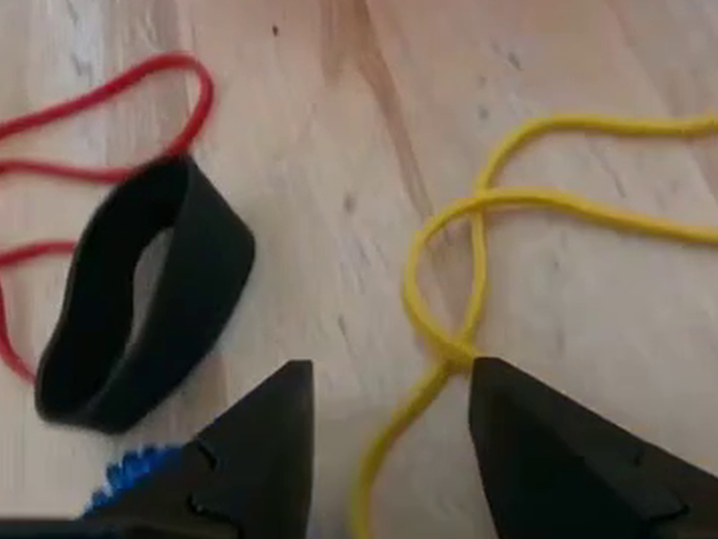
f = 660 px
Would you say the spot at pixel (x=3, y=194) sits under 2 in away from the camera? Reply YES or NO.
NO.
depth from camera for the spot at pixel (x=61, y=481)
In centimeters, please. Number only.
10.2
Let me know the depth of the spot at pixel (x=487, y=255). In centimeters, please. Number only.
9.8
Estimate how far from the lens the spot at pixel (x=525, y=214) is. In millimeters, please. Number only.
100
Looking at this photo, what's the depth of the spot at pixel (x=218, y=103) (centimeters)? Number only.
12.2
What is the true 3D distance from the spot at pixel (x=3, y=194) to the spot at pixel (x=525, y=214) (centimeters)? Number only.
10.0
